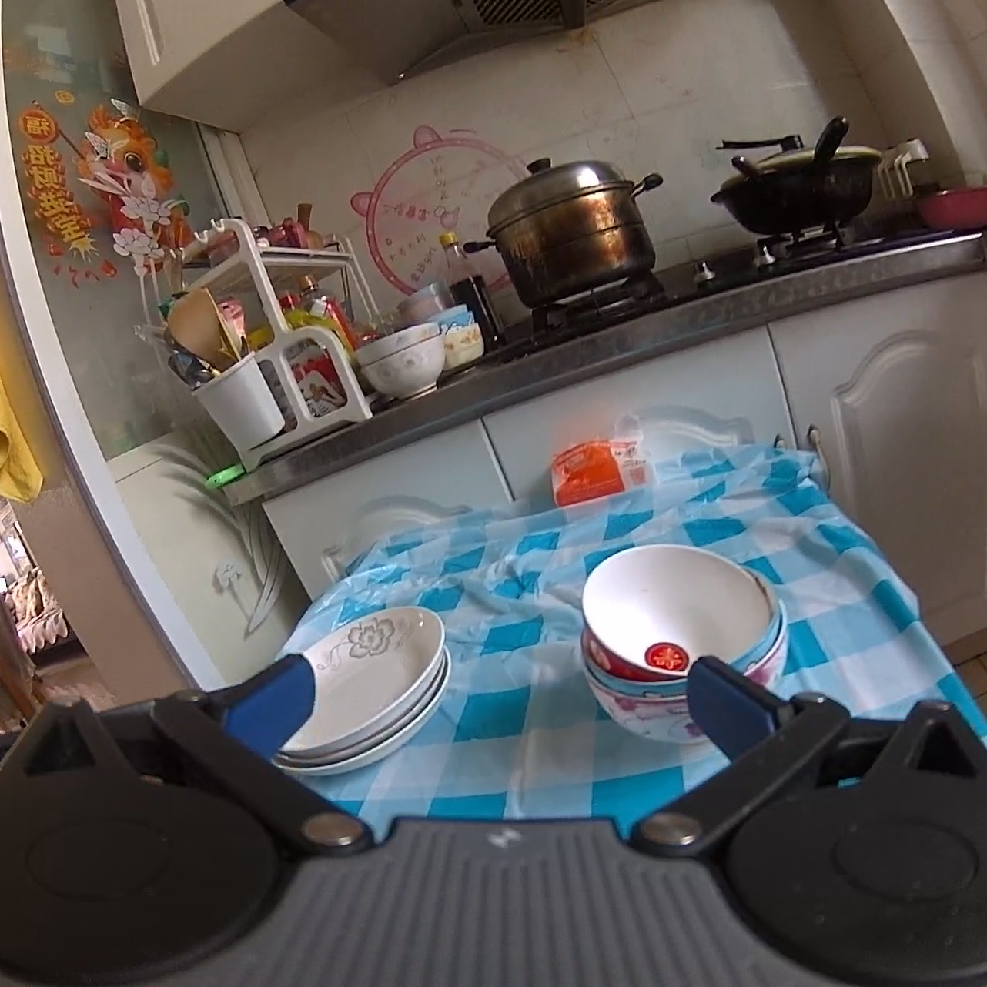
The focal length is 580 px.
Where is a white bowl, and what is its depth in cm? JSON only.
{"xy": [406, 373], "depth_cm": 76.0}
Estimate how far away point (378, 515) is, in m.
0.850
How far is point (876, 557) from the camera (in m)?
0.396
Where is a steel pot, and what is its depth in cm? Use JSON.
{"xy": [568, 231], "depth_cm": 79.5}
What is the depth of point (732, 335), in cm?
67.0
